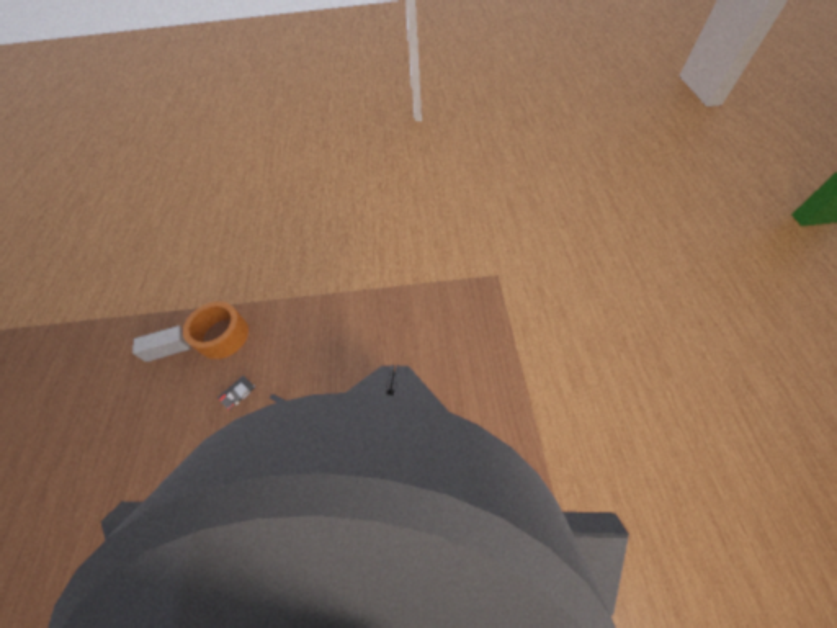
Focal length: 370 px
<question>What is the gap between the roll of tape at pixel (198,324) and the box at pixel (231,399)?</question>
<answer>6 cm</answer>
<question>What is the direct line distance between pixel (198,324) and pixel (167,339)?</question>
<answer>6 cm</answer>
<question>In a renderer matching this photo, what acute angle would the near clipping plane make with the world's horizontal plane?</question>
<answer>32°</answer>
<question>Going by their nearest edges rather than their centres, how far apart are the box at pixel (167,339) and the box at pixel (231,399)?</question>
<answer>13 cm</answer>
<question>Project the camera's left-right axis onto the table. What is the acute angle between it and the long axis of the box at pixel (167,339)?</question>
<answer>18°</answer>
